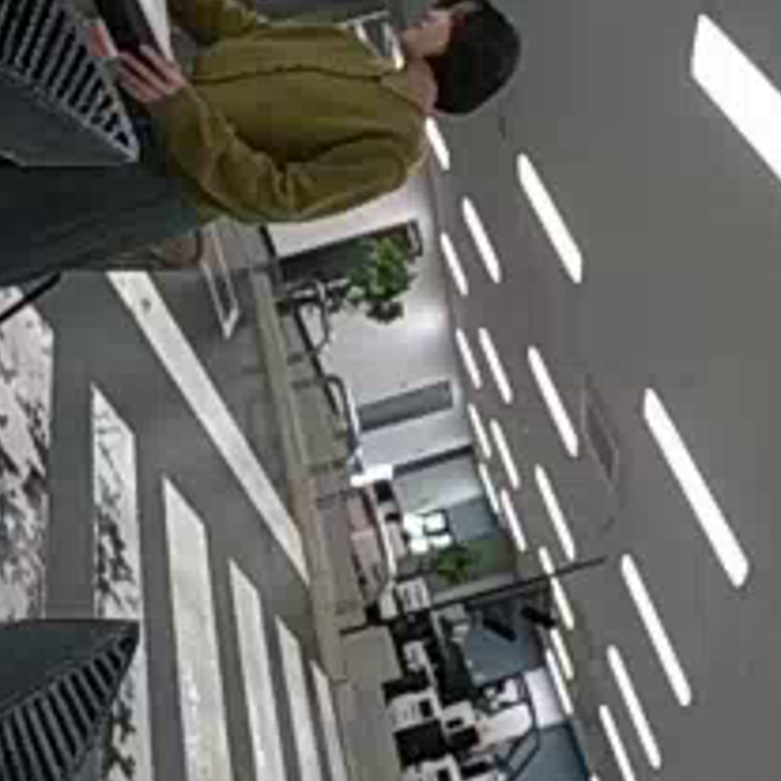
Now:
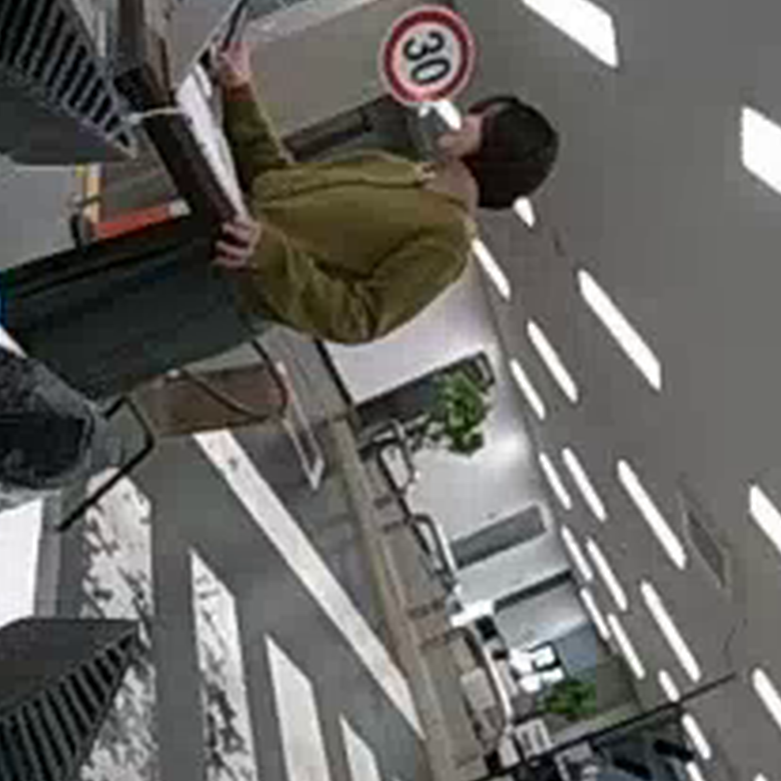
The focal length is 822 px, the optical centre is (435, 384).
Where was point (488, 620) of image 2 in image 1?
[386, 484]
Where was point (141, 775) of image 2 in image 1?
[28, 593]
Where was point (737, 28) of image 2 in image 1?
out of view
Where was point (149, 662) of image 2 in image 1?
[42, 489]
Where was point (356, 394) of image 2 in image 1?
[280, 246]
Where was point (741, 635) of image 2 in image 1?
[617, 524]
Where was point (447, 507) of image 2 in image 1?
[358, 371]
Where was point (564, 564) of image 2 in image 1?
[466, 438]
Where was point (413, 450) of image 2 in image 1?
[331, 311]
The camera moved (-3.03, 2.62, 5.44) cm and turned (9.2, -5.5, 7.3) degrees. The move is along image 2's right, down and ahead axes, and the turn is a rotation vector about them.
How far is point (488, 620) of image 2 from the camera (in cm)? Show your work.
In image 1: (386, 484)
Lens distortion: small
Without the rotation = (386, 484) rotated by (-9.2, 5.5, -7.3) degrees = (487, 622)
Disparity in y = 622 - 620 = 2 px, too small to triangulate
Depth ≈ 944.5 cm
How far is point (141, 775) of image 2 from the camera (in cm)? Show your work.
In image 1: (28, 593)
Lens distortion: small
Without the rotation = (28, 593) rotated by (-9.2, 5.5, -7.3) degrees = (139, 776)
Disparity in x = 139 - 141 = -2 px, too small to triangulate
Depth ≈ 224.2 cm
